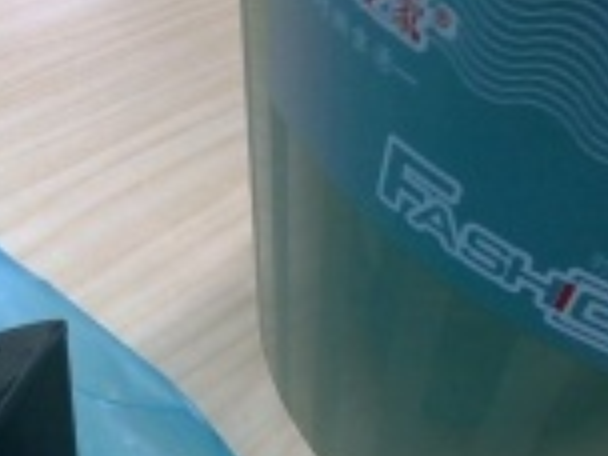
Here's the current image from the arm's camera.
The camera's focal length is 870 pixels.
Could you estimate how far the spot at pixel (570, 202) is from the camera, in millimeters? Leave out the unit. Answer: 99
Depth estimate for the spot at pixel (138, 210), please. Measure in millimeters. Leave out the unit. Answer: 238
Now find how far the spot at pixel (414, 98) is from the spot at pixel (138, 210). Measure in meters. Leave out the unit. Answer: 0.145
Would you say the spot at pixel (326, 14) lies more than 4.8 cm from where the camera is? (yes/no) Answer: Yes.
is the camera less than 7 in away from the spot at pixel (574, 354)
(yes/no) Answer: Yes.
